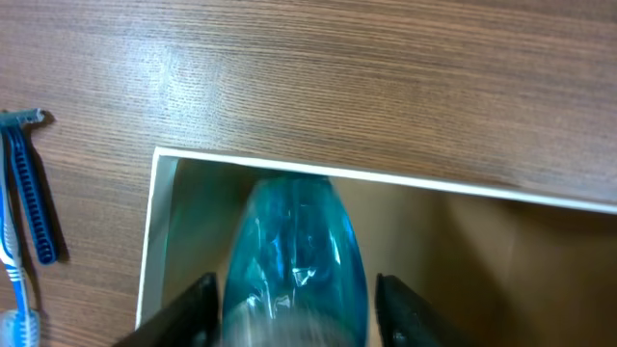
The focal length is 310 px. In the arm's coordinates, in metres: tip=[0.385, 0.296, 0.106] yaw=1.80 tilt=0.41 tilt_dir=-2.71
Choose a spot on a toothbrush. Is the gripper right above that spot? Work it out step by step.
Toothbrush: pixel (17, 326)
Spot straight below the gripper: (321, 220)
Error right in the image ~ -0.222 m
Error up in the image ~ -0.083 m
Image right, in the arm's axes = (cos(yaw), sin(yaw)) = (cos(1.80), sin(1.80)) = (-0.227, 0.974)
Image up, in the arm's axes = (-sin(yaw), cos(yaw)) = (-0.974, -0.227)
Move = error right * image right + error up * image up = -0.222 * (-0.227, 0.974) + (-0.083) * (-0.974, -0.227) = (0.131, -0.197) m
New position = tip + move = (0.385, 0.296) + (0.131, -0.197) = (0.516, 0.099) m
Distance to move = sqrt(0.131**2 + (-0.197)**2) = 0.237 m
Lined up (within 0.02 m)? 0.237 >= 0.02, so no
